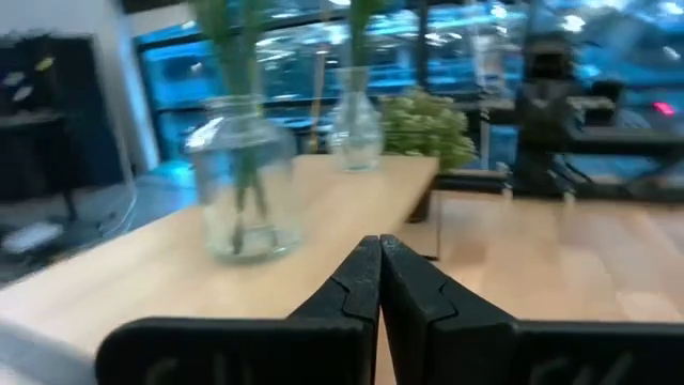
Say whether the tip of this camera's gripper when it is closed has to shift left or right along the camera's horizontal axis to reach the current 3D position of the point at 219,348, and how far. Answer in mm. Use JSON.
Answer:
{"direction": "left", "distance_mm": 23}

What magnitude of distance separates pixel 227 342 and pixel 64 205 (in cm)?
431.2

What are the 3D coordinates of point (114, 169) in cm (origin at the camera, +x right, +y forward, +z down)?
(-252.2, 375.9, -29.2)

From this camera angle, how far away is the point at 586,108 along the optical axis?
48.9 cm

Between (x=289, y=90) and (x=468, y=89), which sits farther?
(x=289, y=90)

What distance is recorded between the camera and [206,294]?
0.194 m

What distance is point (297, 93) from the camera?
11.017ft

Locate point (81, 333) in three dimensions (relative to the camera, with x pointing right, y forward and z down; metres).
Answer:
(-0.131, 0.170, 0.068)

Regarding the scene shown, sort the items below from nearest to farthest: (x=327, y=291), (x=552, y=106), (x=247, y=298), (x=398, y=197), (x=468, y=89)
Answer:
(x=327, y=291) → (x=247, y=298) → (x=398, y=197) → (x=552, y=106) → (x=468, y=89)

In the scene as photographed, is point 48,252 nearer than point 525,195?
No

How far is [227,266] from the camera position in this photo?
222mm

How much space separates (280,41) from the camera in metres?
3.297

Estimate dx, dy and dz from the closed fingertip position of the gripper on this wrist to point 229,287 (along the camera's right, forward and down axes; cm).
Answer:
(-7.7, 9.0, 3.3)

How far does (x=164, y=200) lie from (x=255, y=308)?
4007 mm

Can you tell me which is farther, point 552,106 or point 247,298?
point 552,106

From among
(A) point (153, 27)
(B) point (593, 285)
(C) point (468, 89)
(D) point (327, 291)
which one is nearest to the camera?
(D) point (327, 291)

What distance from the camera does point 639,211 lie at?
1.908 feet

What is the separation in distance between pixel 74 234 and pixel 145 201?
0.782m

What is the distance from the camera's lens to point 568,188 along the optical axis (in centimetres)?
65.7

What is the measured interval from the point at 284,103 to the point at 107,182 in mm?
2151

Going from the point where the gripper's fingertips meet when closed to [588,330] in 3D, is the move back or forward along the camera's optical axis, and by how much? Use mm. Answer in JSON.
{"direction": "back", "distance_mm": 75}

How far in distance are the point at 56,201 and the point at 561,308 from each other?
14.091ft

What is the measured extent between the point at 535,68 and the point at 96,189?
14.413 feet

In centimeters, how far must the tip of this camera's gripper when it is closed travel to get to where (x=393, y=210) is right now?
18.8

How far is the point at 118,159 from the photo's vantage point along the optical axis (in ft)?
12.301

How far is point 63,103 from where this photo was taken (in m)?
2.698

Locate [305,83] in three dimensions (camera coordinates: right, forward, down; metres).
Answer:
(-0.384, 3.321, -1.076)
